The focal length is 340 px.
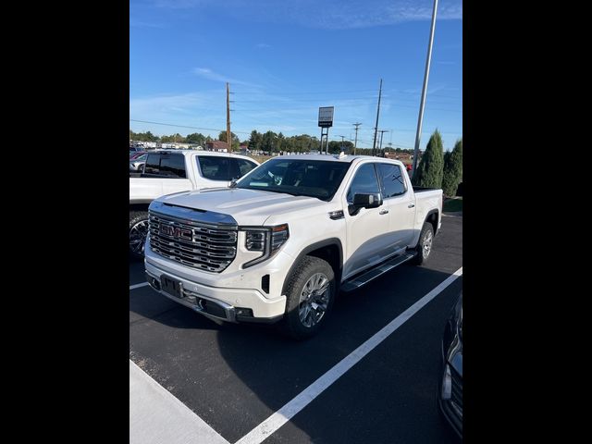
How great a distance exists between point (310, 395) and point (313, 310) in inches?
36.3

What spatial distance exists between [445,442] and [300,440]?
0.97m

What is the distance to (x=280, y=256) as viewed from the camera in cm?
294

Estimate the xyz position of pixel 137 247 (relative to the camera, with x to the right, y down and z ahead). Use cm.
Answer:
(-267, 43, 571)

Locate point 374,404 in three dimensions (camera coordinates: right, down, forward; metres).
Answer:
(0.60, 1.39, 2.58)

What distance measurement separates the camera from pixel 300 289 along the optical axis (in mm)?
3133

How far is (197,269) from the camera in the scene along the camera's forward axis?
308 cm

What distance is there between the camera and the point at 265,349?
3.27 meters

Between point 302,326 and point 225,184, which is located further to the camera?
point 225,184

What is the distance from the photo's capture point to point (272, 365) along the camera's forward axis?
3016 millimetres

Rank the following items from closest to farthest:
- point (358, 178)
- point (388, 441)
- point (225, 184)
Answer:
point (388, 441)
point (358, 178)
point (225, 184)

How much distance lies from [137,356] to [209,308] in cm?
87

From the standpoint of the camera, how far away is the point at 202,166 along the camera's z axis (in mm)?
6691

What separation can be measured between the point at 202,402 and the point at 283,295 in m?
1.04

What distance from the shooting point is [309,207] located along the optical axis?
10.9 feet

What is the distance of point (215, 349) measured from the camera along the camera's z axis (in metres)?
3.26

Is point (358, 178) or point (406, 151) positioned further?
point (406, 151)

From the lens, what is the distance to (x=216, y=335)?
3504 millimetres

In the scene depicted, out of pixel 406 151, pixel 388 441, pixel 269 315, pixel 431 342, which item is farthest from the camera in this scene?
pixel 406 151

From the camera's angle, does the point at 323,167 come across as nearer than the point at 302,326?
No

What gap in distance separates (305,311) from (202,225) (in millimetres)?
1304

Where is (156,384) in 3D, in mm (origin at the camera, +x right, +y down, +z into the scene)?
(-1111, 1296, 2705)

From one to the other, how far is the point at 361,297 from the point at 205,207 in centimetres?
257
